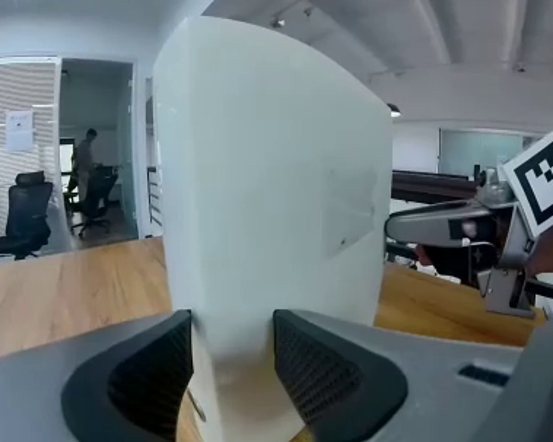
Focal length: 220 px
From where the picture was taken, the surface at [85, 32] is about 1.367 m away.
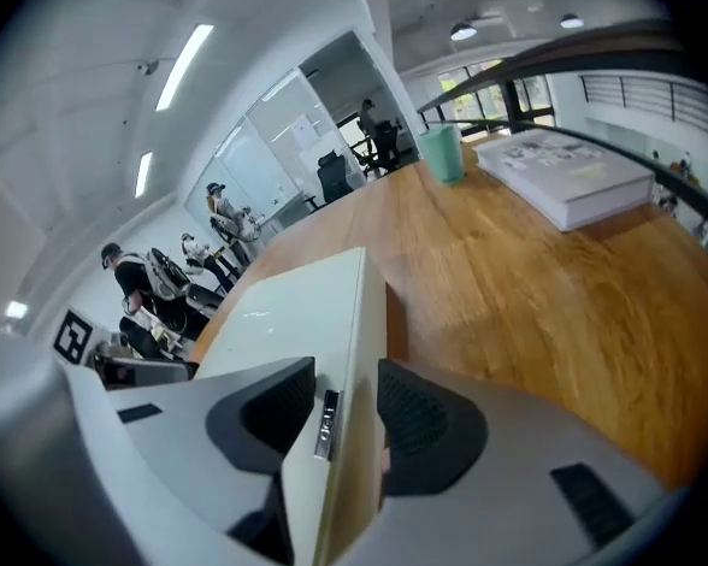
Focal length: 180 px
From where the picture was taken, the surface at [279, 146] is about 2.189 m away.
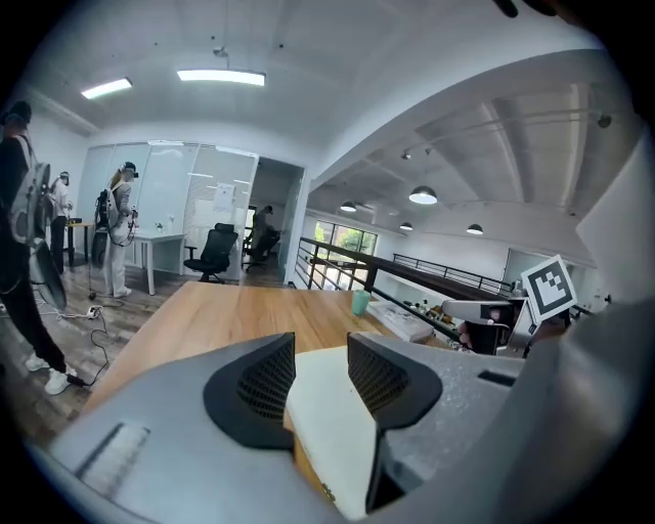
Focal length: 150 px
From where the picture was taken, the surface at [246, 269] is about 3.325 m away.
